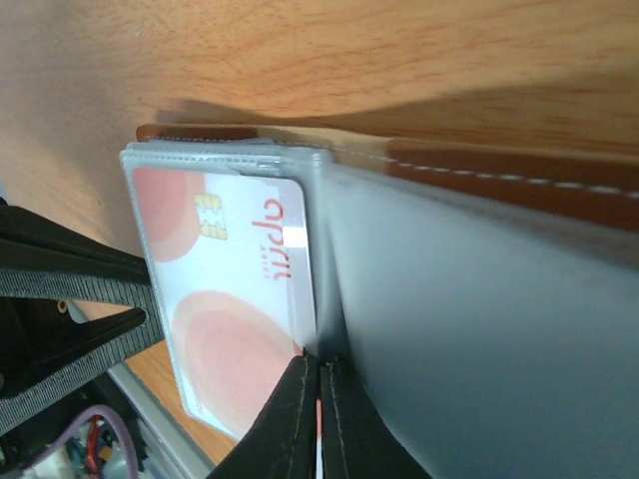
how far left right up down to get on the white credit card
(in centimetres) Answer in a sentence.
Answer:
For the TCP to aim directly at the white credit card, the required in-plane correction is 2.2cm left and 3.2cm up.
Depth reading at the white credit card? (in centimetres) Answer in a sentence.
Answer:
From the lens, the white credit card is about 9.2cm away.
